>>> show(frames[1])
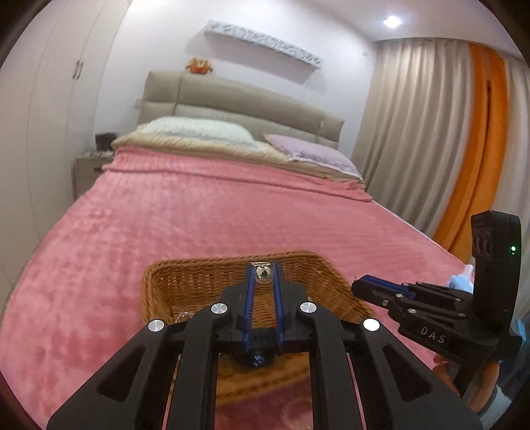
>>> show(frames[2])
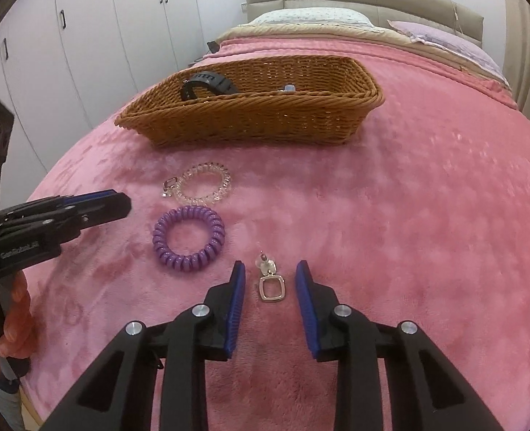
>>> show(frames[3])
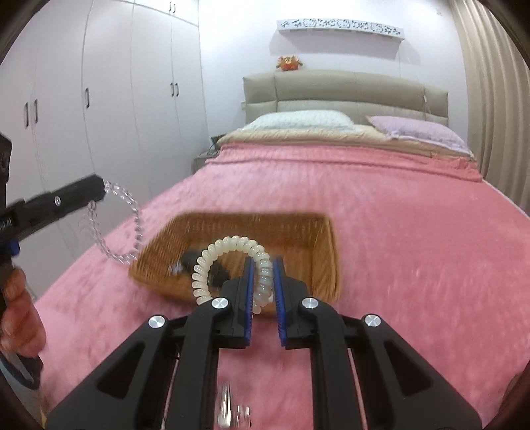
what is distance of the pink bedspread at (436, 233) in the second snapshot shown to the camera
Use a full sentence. The estimated depth of the pink bedspread at (436, 233) in the second snapshot shown from the camera is 12.6 cm.
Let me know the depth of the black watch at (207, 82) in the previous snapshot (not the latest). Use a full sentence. In camera coordinates, the black watch at (207, 82) in the previous snapshot (not the latest) has a depth of 18.6 cm.
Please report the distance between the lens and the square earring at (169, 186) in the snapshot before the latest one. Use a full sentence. From where the picture was taken, the square earring at (169, 186) in the snapshot before the latest one is about 19.1 cm away.
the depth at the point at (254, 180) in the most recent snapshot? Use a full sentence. Measured from the camera, the point at (254, 180) in the most recent snapshot is 72.1 cm away.
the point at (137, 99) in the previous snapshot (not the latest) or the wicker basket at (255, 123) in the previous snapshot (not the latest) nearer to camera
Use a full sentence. Between the wicker basket at (255, 123) in the previous snapshot (not the latest) and the point at (137, 99) in the previous snapshot (not the latest), the nearer to the camera turns out to be the wicker basket at (255, 123) in the previous snapshot (not the latest).
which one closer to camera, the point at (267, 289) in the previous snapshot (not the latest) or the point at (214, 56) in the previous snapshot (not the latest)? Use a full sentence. Of the two, the point at (267, 289) in the previous snapshot (not the latest) and the point at (214, 56) in the previous snapshot (not the latest), the one nearest the camera is the point at (267, 289) in the previous snapshot (not the latest).
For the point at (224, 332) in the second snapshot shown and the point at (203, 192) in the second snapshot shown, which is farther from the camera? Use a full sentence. Between the point at (224, 332) in the second snapshot shown and the point at (203, 192) in the second snapshot shown, the object deeper in the scene is the point at (203, 192) in the second snapshot shown.
